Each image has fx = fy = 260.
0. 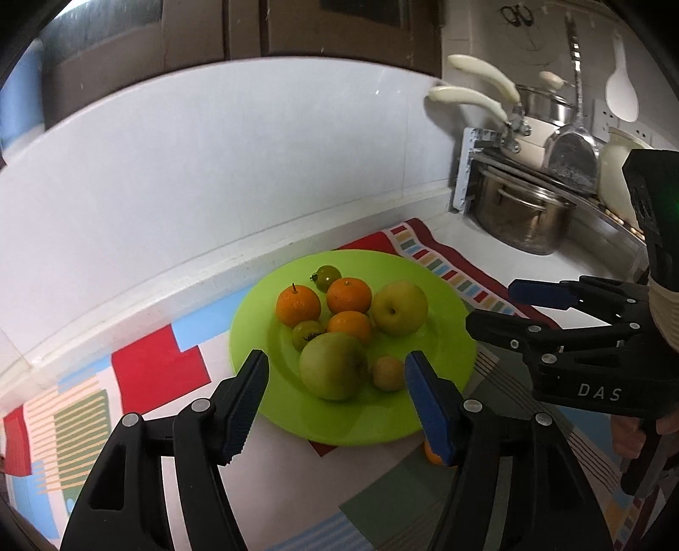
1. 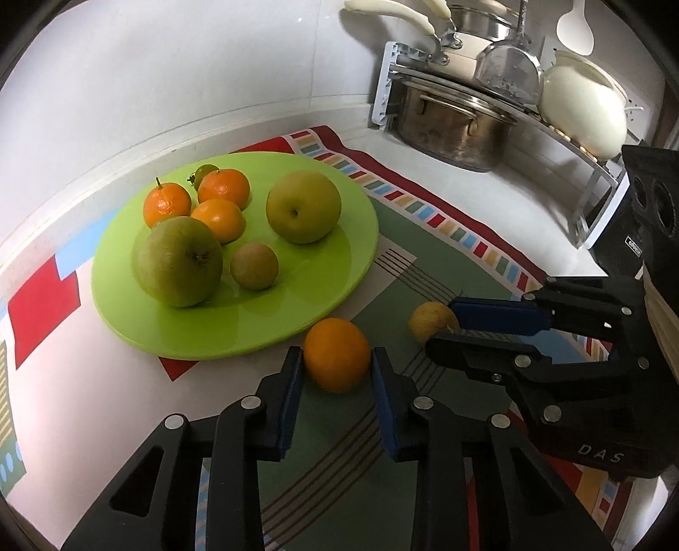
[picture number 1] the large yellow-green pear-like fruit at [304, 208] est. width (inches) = 1.9
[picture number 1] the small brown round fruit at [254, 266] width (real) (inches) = 1.1
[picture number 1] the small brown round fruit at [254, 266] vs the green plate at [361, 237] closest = small brown round fruit
